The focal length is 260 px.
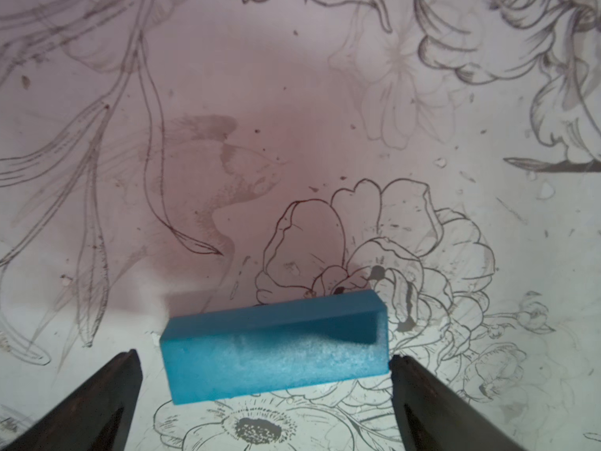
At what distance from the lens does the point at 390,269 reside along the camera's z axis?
0.120 m

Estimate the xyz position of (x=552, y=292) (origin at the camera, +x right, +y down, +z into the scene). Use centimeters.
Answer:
(11.4, 2.9, 13.6)

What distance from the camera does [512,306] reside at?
13.5 cm

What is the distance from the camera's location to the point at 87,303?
0.332ft

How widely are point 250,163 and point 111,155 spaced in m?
0.051

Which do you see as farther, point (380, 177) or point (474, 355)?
point (474, 355)

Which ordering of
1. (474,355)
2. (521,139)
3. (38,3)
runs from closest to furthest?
(38,3)
(521,139)
(474,355)

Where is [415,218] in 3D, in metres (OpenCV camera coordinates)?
(0.047, -0.003, 0.116)

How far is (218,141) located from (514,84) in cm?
11.5

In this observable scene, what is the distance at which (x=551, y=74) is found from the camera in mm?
112

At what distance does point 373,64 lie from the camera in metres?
0.100

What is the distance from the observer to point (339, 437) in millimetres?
138

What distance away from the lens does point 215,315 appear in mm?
108

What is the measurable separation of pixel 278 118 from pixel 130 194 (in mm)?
63

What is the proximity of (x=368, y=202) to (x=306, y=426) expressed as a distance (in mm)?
106

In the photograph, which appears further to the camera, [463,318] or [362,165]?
[463,318]

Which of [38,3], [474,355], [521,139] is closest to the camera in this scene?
[38,3]

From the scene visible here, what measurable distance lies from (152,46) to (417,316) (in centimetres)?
14.8

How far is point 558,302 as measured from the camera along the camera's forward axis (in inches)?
5.44

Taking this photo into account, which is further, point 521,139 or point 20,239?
point 521,139

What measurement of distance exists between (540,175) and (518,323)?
2.53 inches

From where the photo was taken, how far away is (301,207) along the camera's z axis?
107 millimetres

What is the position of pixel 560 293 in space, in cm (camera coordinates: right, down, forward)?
(11.8, 2.9, 13.7)
